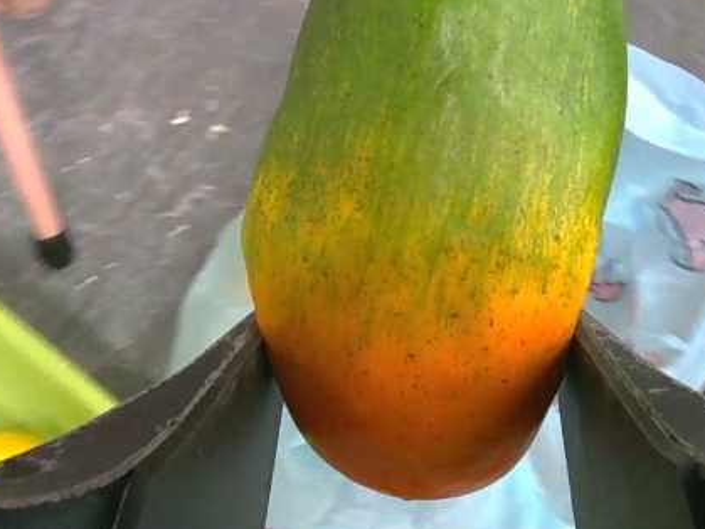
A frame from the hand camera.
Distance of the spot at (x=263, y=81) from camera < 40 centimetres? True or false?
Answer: false
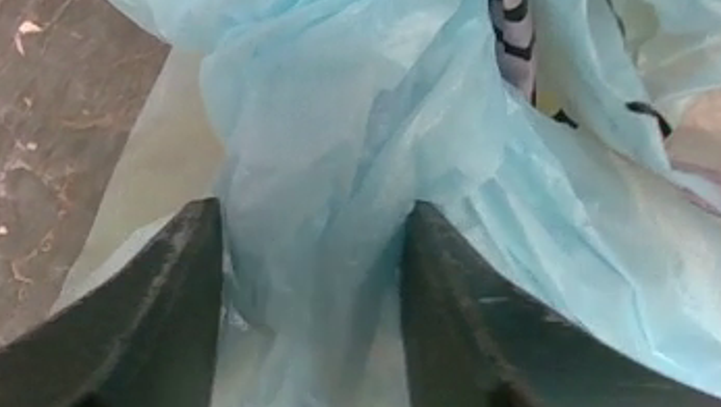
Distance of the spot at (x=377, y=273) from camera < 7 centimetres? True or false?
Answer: false
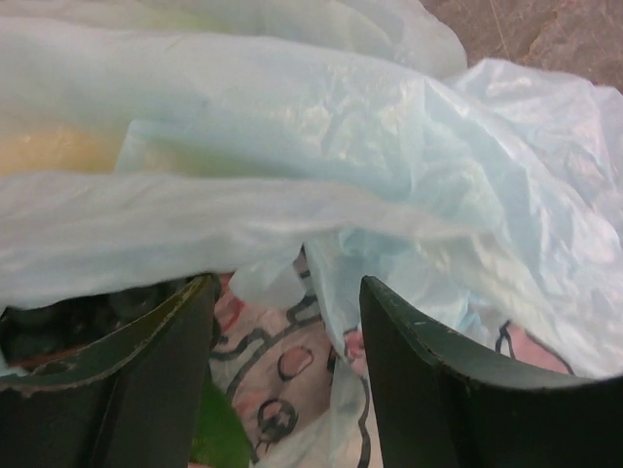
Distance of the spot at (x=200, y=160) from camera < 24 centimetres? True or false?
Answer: true
